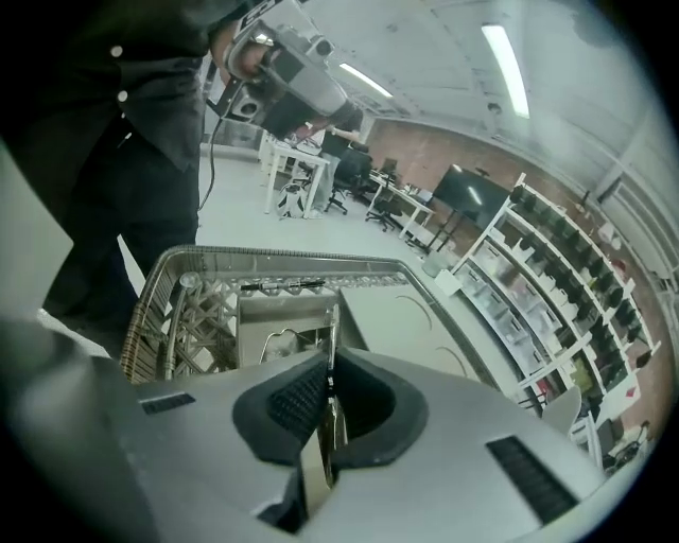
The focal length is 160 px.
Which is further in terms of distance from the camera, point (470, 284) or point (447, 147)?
point (447, 147)

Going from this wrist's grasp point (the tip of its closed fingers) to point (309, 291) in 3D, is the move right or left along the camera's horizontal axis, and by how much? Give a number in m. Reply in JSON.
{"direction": "left", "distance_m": 0.042}

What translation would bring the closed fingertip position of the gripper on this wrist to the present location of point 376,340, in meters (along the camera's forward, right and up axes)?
(0.087, 0.058, -0.039)

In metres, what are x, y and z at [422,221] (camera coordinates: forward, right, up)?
(3.089, 1.826, 1.032)

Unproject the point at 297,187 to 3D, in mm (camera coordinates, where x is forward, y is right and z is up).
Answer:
(1720, -455, 962)

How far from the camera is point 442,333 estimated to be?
0.248 m

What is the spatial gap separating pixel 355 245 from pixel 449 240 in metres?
1.936

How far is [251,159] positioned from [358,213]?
365.1 cm

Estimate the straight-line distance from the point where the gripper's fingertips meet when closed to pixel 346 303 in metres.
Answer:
0.120

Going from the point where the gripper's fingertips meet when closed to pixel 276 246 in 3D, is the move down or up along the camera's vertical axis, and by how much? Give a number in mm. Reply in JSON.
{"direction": "up", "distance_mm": 273}

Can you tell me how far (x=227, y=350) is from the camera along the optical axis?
0.170m

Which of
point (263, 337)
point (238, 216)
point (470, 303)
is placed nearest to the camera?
point (263, 337)

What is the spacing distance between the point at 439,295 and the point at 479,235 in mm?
1344

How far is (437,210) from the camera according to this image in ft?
9.194

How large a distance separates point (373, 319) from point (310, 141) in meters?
2.059

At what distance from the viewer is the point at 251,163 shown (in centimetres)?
347.9

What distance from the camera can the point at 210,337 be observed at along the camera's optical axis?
17.0 cm

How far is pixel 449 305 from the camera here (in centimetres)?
184.8

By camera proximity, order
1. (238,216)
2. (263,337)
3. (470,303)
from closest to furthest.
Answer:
1. (263,337)
2. (238,216)
3. (470,303)

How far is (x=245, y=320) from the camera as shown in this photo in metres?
0.195

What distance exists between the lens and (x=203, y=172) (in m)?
2.154

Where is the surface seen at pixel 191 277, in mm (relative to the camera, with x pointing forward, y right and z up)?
(204, -231, -12)

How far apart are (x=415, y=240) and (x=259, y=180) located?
11.133 feet

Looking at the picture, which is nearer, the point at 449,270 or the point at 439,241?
the point at 449,270

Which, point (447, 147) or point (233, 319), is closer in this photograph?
point (233, 319)

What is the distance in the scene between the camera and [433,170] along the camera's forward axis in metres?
2.845

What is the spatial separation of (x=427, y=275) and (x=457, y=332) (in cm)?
219.6
